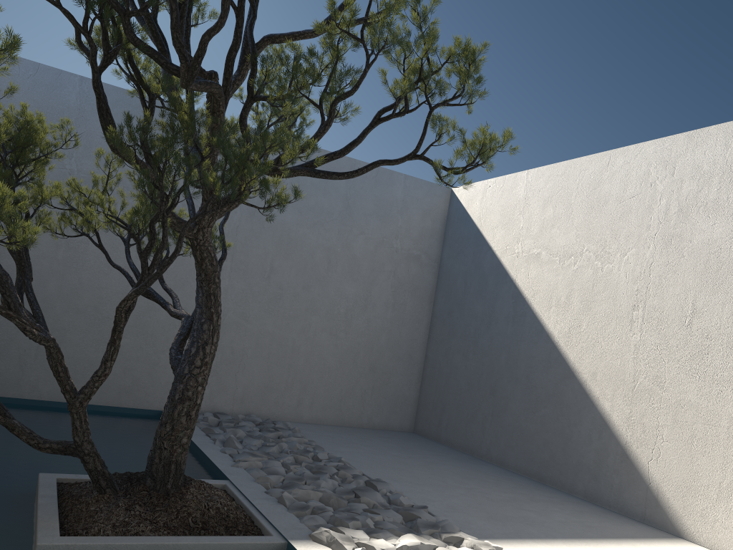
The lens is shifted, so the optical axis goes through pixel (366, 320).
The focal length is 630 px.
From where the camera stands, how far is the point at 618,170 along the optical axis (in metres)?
5.00

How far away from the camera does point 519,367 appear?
223 inches

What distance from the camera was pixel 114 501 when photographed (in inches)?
110

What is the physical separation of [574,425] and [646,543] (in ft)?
4.28

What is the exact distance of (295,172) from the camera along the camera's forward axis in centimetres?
256

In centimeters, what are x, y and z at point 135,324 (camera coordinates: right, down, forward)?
(-206, 3, 564)

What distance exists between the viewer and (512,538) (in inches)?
135

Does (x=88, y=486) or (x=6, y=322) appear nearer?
(x=88, y=486)

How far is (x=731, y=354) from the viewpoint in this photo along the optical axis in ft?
13.0

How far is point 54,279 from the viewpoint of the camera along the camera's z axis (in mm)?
5326

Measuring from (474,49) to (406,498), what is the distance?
2598mm

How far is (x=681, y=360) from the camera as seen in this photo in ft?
14.0

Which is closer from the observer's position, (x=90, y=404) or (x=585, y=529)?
(x=585, y=529)

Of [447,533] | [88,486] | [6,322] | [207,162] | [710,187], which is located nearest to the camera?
[207,162]

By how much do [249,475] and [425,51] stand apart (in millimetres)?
2625

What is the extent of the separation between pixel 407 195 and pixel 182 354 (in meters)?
4.31

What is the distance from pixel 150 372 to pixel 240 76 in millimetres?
3620

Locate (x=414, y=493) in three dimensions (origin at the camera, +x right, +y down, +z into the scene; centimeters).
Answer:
(31, 112, 411)

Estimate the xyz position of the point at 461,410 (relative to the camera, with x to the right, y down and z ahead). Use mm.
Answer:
(945, 893, 6305)

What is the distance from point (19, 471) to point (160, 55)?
7.73 ft

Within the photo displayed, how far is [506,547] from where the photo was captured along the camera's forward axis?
325 cm

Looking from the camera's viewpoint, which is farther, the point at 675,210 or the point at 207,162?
the point at 675,210

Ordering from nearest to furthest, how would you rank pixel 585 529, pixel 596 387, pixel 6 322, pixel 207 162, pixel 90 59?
pixel 90 59, pixel 207 162, pixel 585 529, pixel 596 387, pixel 6 322
